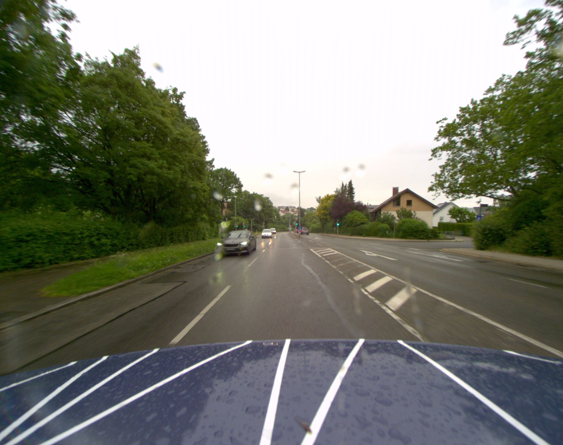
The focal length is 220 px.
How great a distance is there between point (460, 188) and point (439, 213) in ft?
190

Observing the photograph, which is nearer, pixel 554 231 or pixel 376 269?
pixel 376 269

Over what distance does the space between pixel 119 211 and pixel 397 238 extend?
31.4 meters

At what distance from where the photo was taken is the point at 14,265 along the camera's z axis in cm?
724

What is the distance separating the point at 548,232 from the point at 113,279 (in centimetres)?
1725

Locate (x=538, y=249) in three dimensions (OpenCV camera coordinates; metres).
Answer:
(12.23, 1.26, 9.89)

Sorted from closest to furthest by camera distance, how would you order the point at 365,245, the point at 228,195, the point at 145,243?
the point at 145,243, the point at 365,245, the point at 228,195

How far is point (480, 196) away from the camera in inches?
753

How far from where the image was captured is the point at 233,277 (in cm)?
761

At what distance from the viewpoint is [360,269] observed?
26.3ft

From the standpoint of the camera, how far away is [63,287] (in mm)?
5719

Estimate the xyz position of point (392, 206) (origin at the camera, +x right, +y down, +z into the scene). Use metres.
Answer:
(22.53, -3.20, 43.59)

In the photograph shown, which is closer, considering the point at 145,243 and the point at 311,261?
the point at 311,261

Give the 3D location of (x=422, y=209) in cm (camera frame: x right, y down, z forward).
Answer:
(2766, -257, 4173)

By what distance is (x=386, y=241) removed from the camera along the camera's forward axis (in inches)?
1026

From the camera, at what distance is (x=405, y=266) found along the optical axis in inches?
342

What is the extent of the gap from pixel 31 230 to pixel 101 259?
359 centimetres

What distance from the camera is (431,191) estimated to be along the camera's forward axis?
78.5ft

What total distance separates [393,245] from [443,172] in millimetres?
8017

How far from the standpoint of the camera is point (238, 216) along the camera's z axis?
71.7m

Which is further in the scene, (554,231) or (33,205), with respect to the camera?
(33,205)

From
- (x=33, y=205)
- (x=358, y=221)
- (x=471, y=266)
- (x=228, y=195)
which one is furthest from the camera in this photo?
(x=228, y=195)

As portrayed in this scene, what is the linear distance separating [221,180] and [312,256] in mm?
69384
